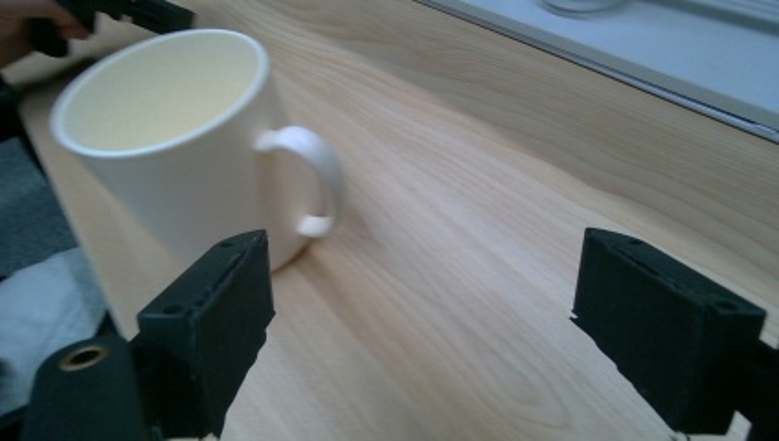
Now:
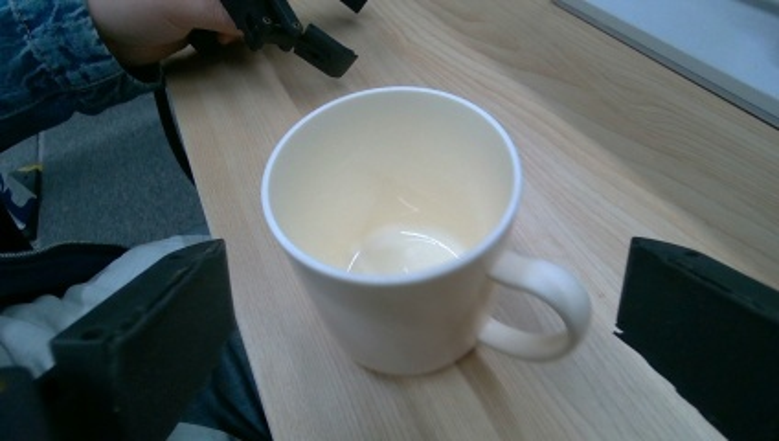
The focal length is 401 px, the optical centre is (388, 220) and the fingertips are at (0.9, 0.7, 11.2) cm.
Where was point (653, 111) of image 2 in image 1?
[453, 52]
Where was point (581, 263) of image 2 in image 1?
[398, 173]
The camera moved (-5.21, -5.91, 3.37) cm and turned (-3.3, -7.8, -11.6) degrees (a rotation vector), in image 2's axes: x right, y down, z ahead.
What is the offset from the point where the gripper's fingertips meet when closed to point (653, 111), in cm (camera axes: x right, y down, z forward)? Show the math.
Same point in image 1: (453, 52)
Lens distortion: small
Corrected for the turn = (453, 52) rotated by (3.3, 7.8, 11.6) degrees = (550, 41)
Parallax in x = 550 - 653 = -103 px
Pixels from centre = 550 - 388 = 162 px
Depth = (focal length * move right - pixels from centre * move ahead) / parallax = (401 * (-5.21) - 162 * 3.37) / (-103) = (-2089.21 - 545.94) / (-103) = -2635.15 / (-103) = 25.6 cm
Right of the camera: about 17.1 cm
Down from the camera: about -7.0 cm
Offset = (right, down, depth) - fingertips = (17.1, -7.0, 25.6) - (0.9, 0.7, 11.2) = (16.2, -7.7, 14.4) cm
If I closed now, would that point be between the fingertips? no
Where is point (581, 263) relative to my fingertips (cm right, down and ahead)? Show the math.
Same point in image 1: (398, 173)
Lens distortion: small
Corrected for the turn = (398, 173) rotated by (3.3, 7.8, 11.6) degrees = (465, 157)
Parallax in x = 465 - 581 = -116 px
Pixels from centre = 465 - 388 = 77 px
Depth = (focal length * move right - pixels from centre * move ahead) / parallax = (401 * (-5.21) - 77 * 3.37) / (-116) = (-2089.21 - 259.49) / (-116) = -2348.7 / (-116) = 20.2 cm
Right of the camera = (x - centre x) * depth / focal length = (581 - 388) * 20.2 / 401 = 9.7 cm
Down from the camera = (y - centre y) * depth / focal length = (263 - 220) * 20.2 / 401 = 2.2 cm
Offset = (right, down, depth) - fingertips = (9.7, 2.2, 20.2) - (0.9, 0.7, 11.2) = (8.8, 1.5, 9.0) cm
If I closed now, would that point be between the fingertips? no
